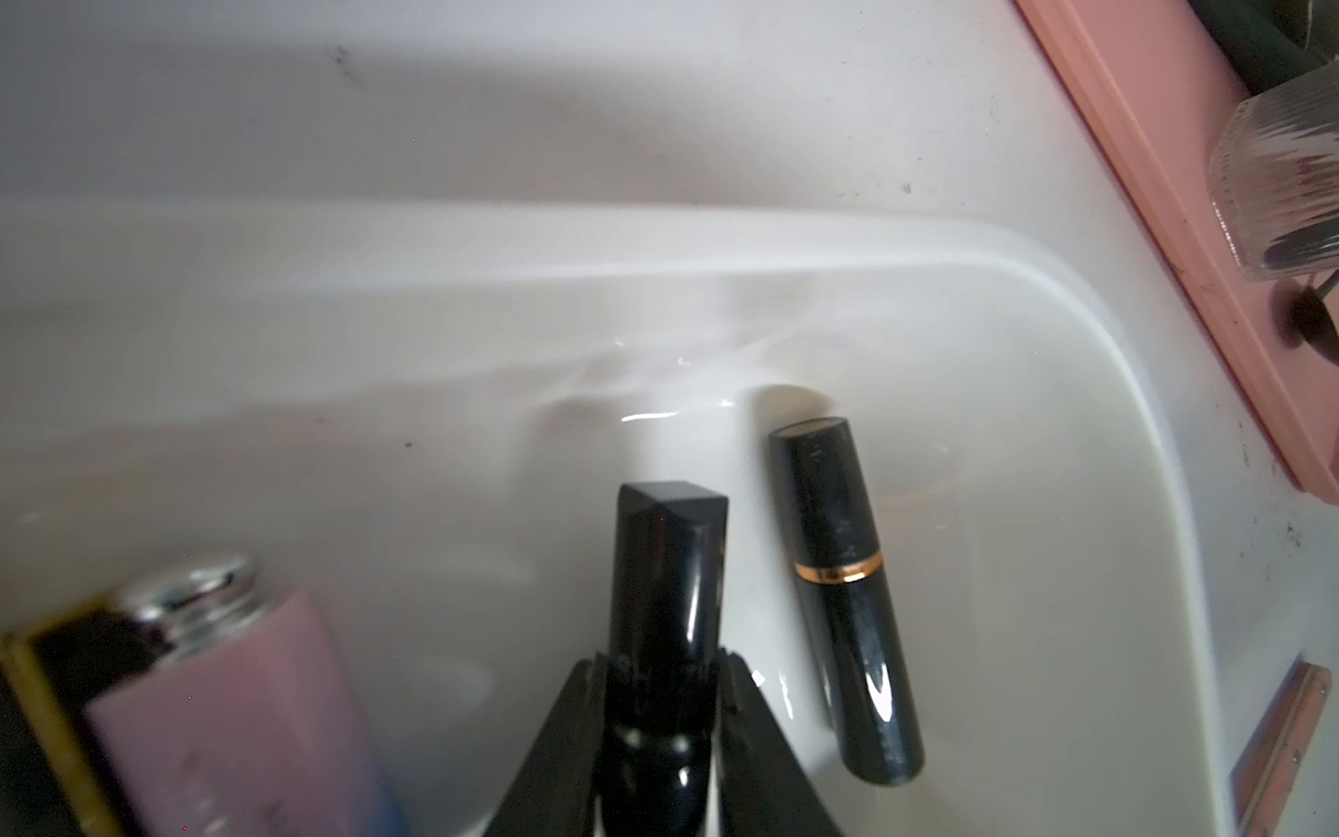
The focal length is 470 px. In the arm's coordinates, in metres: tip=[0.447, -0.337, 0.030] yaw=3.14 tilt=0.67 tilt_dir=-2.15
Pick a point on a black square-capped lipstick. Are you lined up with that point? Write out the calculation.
Black square-capped lipstick: pixel (669, 566)
Spot straight below the gripper: (661, 674)
Gap right in the image ≈ -0.009 m
Gap up in the image ≈ 0.026 m
Image right, in the arm's axes = (cos(yaw), sin(yaw)) = (cos(3.14), sin(3.14)) = (-1.000, 0.002)
Image up, in the arm's axes = (-sin(yaw), cos(yaw)) = (-0.002, -1.000)
Move = gap right · image right + gap up · image up = -0.009 · (-1.000, 0.002) + 0.026 · (-0.002, -1.000) = (0.009, -0.026) m
Target = tip + move = (0.447, -0.337) + (0.009, -0.026) = (0.456, -0.363) m
Distance to move = √(0.009² + (-0.026)²) = 0.028 m
Lined up (within 0.02 m)? 0.028 ≥ 0.02, so no
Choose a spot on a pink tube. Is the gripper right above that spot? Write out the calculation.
Pink tube: pixel (239, 725)
Spot straight below the gripper: (661, 674)
Gap right in the image ≈ -0.065 m
Gap up in the image ≈ 0.008 m, after correcting for the viewing angle (in raw pixels, the point is below the landing spot)
Image right, in the arm's axes = (cos(yaw), sin(yaw)) = (cos(3.14), sin(3.14)) = (-1.000, 0.002)
Image up, in the arm's axes = (-sin(yaw), cos(yaw)) = (-0.002, -1.000)
Move = gap right · image right + gap up · image up = -0.065 · (-1.000, 0.002) + 0.008 · (-0.002, -1.000) = (0.065, -0.008) m
Target = tip + move = (0.447, -0.337) + (0.065, -0.008) = (0.512, -0.345) m
Distance to move = √(0.065² + (-0.008)²) = 0.065 m
Lined up (within 0.02 m)? 0.065 ≥ 0.02, so no
